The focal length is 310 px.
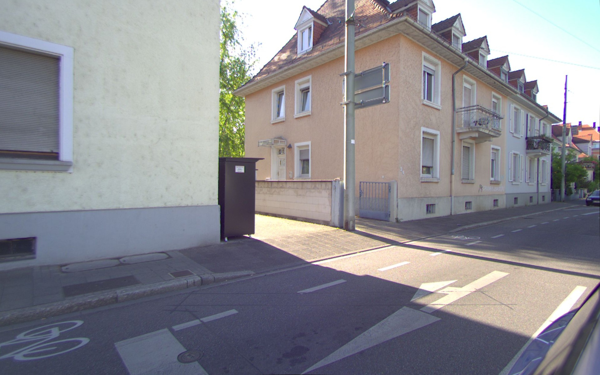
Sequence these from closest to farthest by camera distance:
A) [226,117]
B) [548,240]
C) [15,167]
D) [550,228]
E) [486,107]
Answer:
1. [15,167]
2. [548,240]
3. [550,228]
4. [486,107]
5. [226,117]

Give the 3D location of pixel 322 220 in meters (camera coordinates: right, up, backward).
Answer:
(0.89, -1.17, -10.45)

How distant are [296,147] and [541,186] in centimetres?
2222

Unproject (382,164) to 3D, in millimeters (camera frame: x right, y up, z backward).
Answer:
(3552, 771, -12711)

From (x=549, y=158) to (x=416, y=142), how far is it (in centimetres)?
2268

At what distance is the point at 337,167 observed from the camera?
14625 mm

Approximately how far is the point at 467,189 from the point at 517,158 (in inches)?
375

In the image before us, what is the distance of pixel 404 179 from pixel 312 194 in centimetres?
406

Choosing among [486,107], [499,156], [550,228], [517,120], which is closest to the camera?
[550,228]

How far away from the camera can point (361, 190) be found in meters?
13.0

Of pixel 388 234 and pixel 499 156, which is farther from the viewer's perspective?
pixel 499 156

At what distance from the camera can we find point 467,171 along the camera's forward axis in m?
16.8

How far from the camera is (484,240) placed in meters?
8.59

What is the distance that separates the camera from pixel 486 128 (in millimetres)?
15226

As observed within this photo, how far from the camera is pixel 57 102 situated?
541 centimetres

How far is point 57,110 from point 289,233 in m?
5.63

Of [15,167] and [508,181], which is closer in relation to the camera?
[15,167]

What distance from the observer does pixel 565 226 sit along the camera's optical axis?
39.3 feet

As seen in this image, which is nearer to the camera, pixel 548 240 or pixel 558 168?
pixel 548 240

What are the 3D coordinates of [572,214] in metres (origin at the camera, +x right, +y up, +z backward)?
(15.08, -1.59, -16.95)

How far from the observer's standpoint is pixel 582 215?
16135mm

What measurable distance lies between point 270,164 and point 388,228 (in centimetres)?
1014

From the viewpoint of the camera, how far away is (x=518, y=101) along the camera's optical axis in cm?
2163
